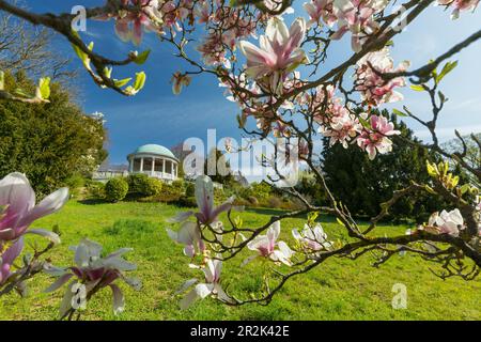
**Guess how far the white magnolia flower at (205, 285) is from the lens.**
0.68 metres

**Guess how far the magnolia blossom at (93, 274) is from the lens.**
0.64 metres

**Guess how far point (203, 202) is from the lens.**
0.65 metres

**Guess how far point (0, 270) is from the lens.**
0.63 metres

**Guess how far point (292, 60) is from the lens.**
0.65 metres

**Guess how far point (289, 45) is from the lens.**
0.65 metres

